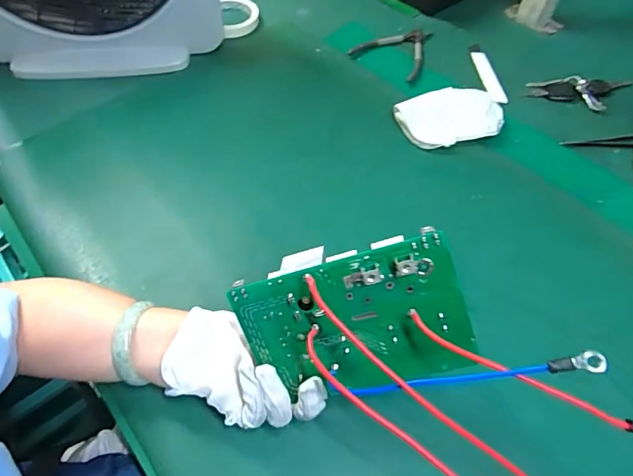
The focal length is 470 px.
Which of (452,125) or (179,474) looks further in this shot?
(452,125)

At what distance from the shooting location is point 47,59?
2.109 ft

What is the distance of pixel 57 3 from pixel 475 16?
0.653 m

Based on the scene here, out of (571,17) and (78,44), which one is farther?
(571,17)

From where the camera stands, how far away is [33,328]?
38.6 centimetres

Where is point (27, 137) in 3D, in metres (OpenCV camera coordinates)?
(-0.377, -0.131, 0.578)

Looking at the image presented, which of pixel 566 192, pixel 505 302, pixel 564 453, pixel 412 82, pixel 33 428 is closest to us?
pixel 564 453

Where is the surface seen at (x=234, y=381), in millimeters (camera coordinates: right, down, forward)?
(-66, 111, 371)

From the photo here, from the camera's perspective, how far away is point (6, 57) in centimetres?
64.4

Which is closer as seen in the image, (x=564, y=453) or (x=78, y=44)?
(x=564, y=453)

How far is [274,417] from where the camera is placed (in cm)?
37.2

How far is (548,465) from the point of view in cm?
41.1

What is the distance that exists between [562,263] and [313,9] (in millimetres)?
550

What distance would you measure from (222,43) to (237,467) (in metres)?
0.585

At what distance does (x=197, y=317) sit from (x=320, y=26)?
1.795 feet

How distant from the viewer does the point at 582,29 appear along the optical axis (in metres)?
0.790

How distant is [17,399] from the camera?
73.3 cm

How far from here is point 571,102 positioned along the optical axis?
68.3cm

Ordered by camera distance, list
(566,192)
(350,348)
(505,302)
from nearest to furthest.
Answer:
(350,348) → (505,302) → (566,192)

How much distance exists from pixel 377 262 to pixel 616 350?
290 mm

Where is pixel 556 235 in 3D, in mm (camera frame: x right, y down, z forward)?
(262, -5, 548)

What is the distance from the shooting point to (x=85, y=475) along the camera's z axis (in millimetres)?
455

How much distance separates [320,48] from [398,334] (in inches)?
20.08
